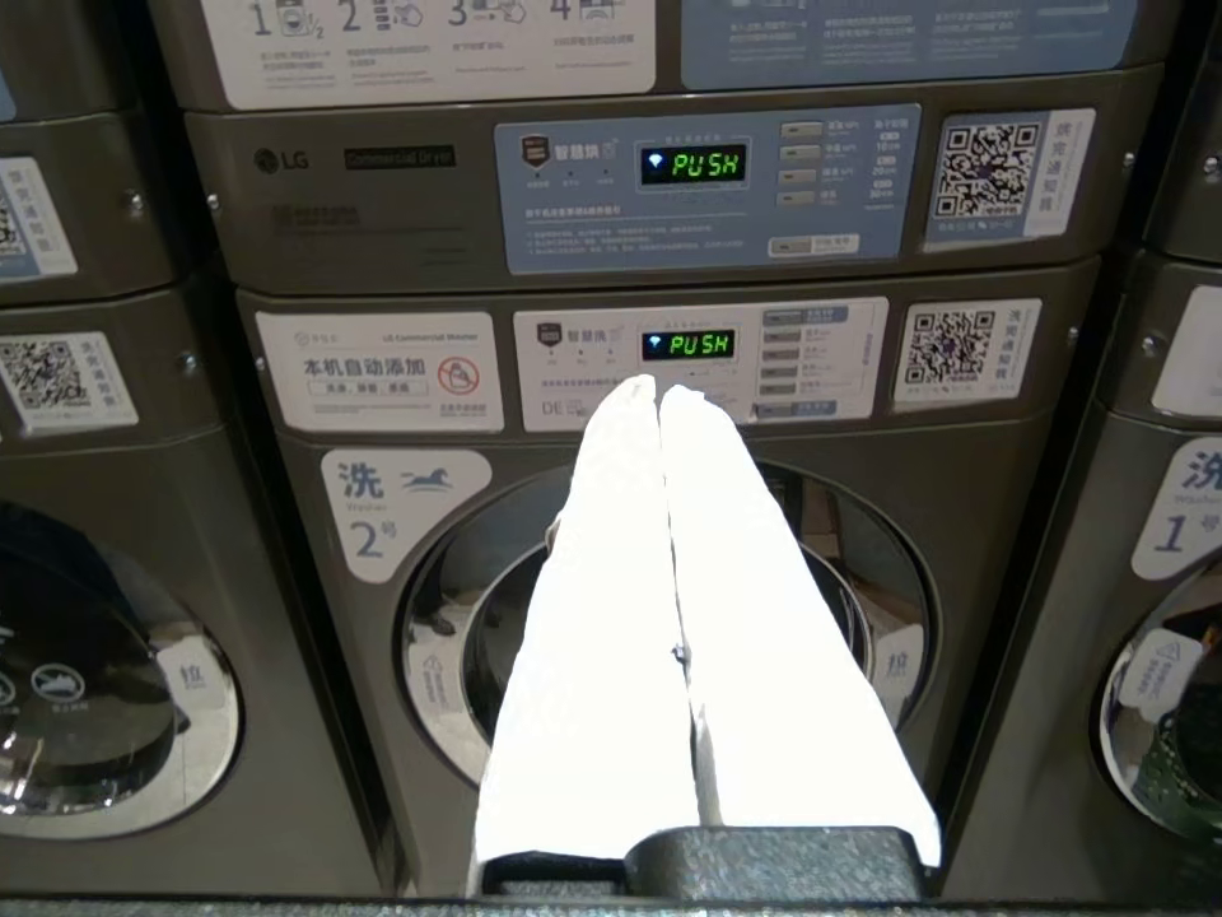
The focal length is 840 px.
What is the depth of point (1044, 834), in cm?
97.8
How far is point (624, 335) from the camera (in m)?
0.641
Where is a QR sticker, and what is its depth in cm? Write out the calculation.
Pixel: (56, 367)
Endpoints: (5, 385), (121, 379)
Size in the image = √((121 - 5)² + (385 - 379)²) = 116 px
Real size ≈ 9.6 cm
Depth = focal length · real size / size in the image = 840 · 9.6 / 116 = 69.5 cm
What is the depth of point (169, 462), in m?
0.742
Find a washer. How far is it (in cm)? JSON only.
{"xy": [1176, 787], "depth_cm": 90.2}
